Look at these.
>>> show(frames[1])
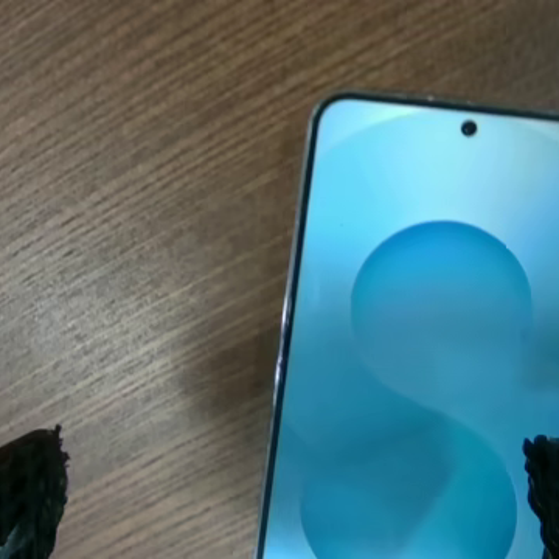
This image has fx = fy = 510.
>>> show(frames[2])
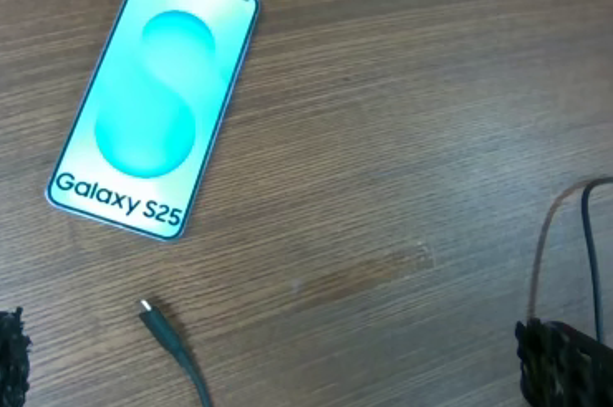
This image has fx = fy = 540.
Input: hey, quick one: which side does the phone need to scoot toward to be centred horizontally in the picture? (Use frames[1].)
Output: left
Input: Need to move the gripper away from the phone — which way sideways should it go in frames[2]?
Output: right
